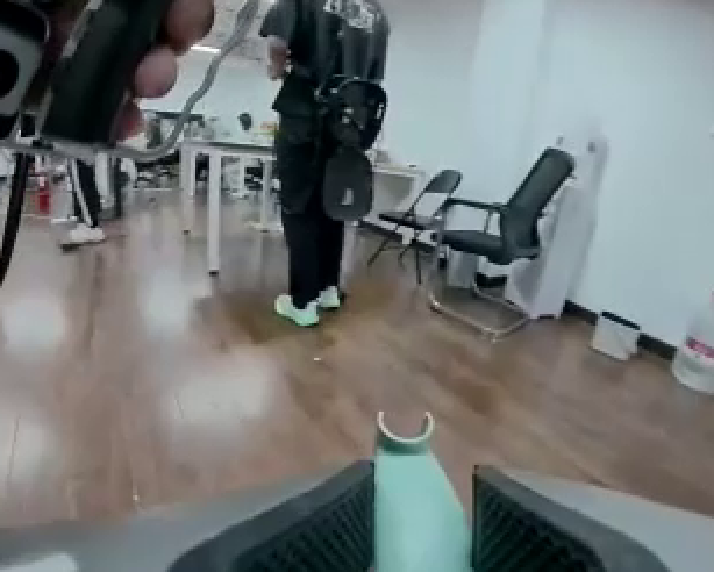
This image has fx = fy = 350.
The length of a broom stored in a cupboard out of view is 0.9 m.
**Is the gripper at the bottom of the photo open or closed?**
Closed on an object

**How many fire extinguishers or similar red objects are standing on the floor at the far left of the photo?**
There is one red object standing there.

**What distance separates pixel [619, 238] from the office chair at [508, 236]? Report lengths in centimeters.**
89 centimeters.

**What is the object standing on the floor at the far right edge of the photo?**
It is a large, clear plastic bottle with a red and white label.

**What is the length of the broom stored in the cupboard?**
The broom is 0.9 m long.

